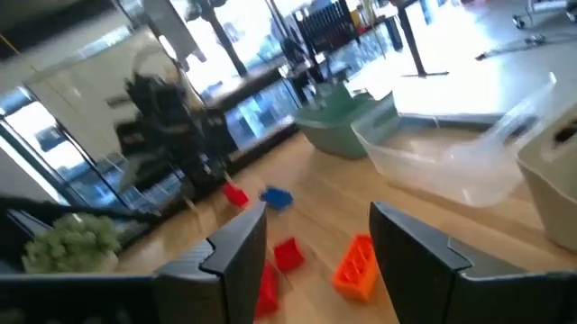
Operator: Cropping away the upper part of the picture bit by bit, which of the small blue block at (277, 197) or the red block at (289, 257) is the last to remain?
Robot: the red block
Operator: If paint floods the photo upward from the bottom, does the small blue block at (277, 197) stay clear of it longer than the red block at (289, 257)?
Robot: yes
